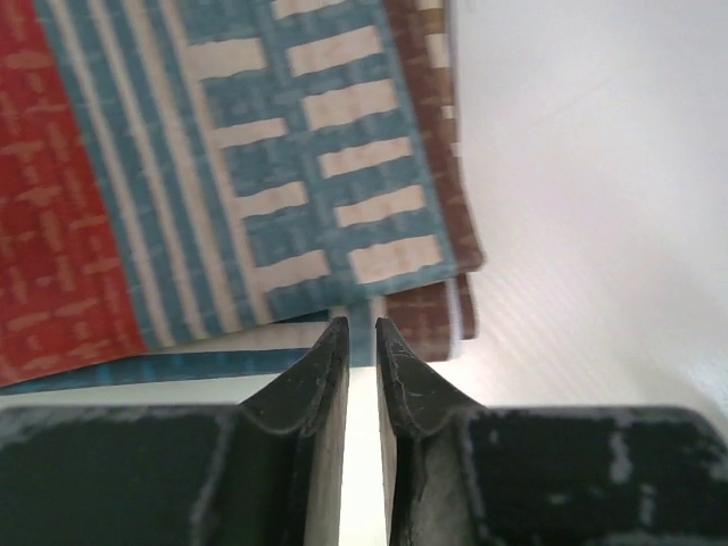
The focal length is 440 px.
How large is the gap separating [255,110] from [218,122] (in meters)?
0.013

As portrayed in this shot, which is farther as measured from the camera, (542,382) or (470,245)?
(542,382)

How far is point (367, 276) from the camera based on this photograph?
158mm

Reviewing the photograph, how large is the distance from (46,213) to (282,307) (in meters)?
0.080

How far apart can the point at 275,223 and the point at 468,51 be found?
0.100m

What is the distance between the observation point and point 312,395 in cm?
8.4

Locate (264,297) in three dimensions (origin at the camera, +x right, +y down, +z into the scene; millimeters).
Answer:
(-36, 8, 153)

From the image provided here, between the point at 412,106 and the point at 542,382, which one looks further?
the point at 542,382

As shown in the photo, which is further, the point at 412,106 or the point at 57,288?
the point at 412,106

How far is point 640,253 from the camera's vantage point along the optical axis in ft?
0.628

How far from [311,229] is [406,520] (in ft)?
0.357

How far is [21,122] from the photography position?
0.137 metres

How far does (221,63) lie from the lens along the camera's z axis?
15.5 cm

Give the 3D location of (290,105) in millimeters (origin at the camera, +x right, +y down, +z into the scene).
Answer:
(-28, -61, 159)

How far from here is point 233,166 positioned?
0.156 m

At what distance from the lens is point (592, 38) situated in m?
0.179

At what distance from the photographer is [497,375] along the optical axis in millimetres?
184
